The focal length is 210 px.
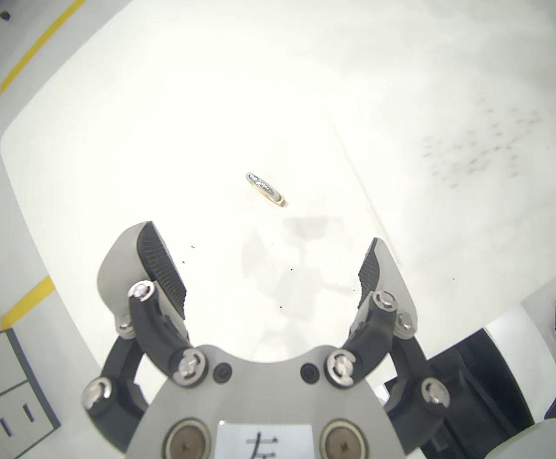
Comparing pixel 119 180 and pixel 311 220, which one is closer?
pixel 311 220

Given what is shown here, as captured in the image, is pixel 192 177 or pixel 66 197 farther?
pixel 66 197

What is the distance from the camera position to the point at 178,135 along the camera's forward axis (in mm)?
253

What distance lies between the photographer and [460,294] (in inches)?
8.63

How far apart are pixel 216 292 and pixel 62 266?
9.48 inches

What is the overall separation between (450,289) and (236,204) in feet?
0.856

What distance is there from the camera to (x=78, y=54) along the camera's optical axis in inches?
10.51

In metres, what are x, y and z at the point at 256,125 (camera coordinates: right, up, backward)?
(-0.015, 0.122, -0.240)

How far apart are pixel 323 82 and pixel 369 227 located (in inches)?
6.73

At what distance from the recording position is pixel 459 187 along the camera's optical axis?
0.694 feet

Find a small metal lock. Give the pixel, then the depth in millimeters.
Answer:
[265,189], 209 millimeters

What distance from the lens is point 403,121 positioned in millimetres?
216

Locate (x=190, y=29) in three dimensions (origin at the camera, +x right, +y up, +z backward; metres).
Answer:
(-0.100, 0.252, -0.245)

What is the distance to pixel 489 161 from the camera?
20.5 cm

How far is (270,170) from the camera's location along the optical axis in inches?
9.45

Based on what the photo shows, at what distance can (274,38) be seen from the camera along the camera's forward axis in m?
0.232

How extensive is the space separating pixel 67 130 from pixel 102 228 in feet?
0.502

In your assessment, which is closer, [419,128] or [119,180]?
[419,128]
